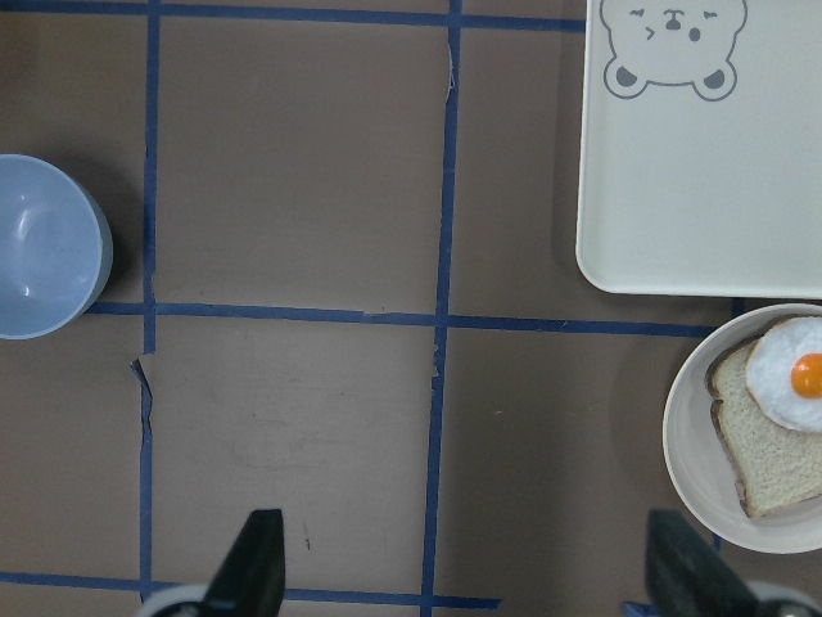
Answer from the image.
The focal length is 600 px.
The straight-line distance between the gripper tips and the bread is 42.1 centimetres.
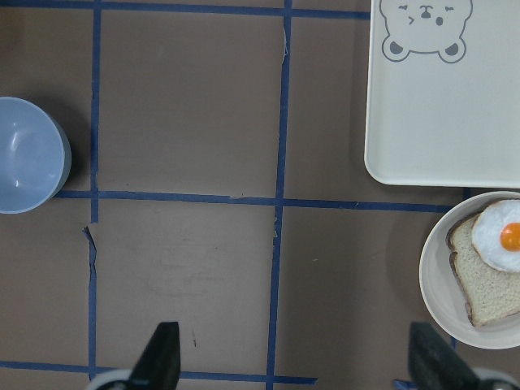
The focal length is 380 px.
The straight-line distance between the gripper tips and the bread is 42.2 centimetres.
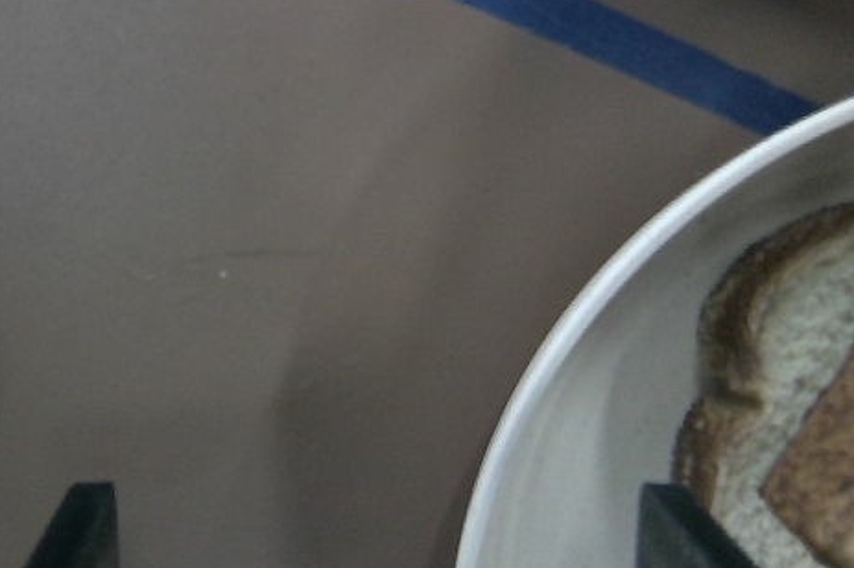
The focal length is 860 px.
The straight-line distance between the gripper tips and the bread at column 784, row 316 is 8.3 centimetres.
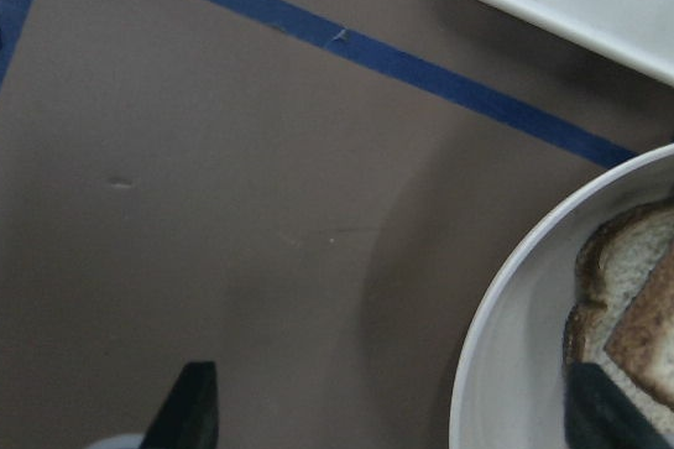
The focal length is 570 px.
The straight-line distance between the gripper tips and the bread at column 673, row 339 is 9.3 centimetres.
